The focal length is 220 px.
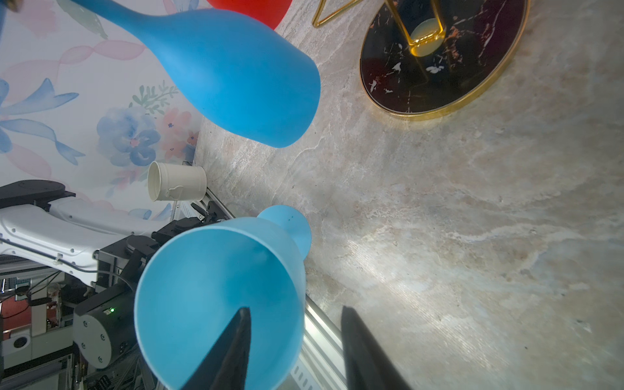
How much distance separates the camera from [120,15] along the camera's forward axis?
0.365ft

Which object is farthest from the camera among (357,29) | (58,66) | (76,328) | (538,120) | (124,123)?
(124,123)

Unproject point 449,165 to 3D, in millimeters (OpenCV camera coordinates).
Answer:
(169, -30, 239)

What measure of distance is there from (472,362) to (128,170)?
774mm

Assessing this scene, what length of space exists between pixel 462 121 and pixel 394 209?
0.375 ft

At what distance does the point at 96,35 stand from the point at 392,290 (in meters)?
0.697

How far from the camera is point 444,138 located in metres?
0.242

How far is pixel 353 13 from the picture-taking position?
314mm

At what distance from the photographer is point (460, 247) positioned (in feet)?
0.761

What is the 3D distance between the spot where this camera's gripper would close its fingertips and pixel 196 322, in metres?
0.078

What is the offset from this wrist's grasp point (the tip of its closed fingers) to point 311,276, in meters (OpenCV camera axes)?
(0.027, 0.075, 0.266)

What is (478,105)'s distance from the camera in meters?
0.224

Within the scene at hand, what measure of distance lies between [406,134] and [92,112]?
2.120ft

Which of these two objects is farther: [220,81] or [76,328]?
[76,328]

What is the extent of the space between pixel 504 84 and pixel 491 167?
7.6 cm

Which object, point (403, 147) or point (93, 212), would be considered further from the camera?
point (93, 212)

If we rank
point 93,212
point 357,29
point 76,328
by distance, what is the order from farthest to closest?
point 93,212, point 357,29, point 76,328

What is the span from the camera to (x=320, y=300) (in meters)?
0.348

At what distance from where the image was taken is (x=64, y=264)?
0.308 meters

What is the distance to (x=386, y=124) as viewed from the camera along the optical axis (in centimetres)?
28.4

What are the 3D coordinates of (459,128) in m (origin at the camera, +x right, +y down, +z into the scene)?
(0.176, -0.067, 0.233)

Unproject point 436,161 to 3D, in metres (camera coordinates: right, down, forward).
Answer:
(0.160, -0.035, 0.247)

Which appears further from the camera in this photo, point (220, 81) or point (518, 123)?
point (518, 123)

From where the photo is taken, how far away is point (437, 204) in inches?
9.68

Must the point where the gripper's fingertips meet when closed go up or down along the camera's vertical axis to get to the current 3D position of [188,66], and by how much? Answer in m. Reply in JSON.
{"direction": "up", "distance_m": 0.122}

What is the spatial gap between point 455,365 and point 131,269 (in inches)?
15.74

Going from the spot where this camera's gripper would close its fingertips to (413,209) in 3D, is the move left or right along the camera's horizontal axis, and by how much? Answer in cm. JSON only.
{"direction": "right", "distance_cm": 14.3}
